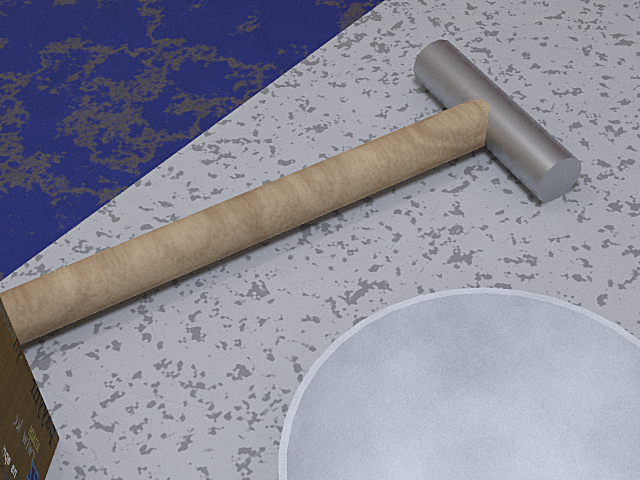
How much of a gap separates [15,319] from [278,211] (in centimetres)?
12.7

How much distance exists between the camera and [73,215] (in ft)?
5.17

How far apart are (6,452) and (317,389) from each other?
0.12 m

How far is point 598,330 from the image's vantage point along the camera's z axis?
409mm

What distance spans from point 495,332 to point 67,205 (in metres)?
1.26

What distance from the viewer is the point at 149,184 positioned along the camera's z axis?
53.0 cm

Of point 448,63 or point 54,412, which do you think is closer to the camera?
point 54,412

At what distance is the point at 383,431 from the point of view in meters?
0.41

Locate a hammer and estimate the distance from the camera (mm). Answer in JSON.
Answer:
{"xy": [308, 196], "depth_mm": 489}

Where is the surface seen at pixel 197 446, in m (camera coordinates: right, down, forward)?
(-0.050, 0.085, 0.424)

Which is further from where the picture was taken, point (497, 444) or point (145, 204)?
point (145, 204)

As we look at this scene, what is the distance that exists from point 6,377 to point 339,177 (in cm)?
19.0

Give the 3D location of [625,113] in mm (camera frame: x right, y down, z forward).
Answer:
(163, -68, 553)

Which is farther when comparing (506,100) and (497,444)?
(506,100)

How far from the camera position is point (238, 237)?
18.87 inches

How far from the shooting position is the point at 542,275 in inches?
18.85

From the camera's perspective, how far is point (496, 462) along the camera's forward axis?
1.343 feet

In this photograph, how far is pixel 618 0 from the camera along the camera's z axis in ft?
2.04
